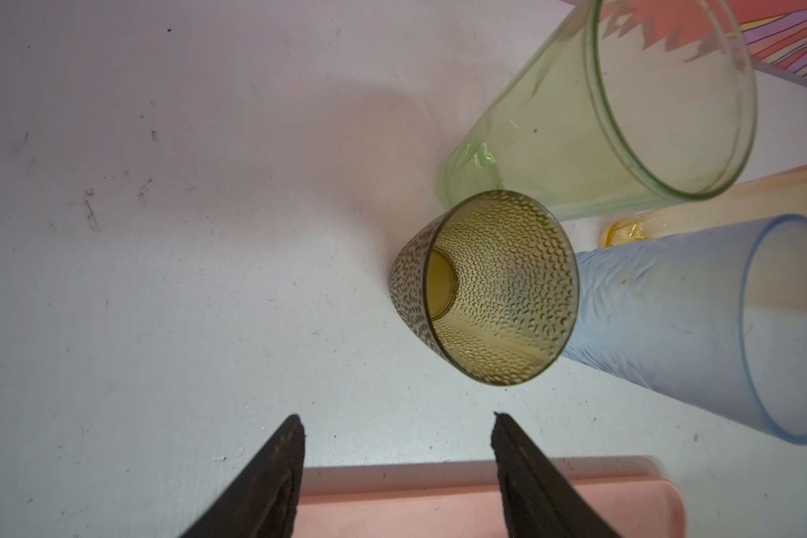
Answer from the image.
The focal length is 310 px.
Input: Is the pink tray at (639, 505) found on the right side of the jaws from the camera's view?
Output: yep
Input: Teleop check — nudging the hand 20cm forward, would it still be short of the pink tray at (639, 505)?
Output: nope
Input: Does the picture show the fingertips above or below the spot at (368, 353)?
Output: below
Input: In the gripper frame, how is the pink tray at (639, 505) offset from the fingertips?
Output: right 21.3cm, down 21.1cm and forward 8.5cm
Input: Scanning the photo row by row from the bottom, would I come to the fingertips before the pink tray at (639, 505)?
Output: nope
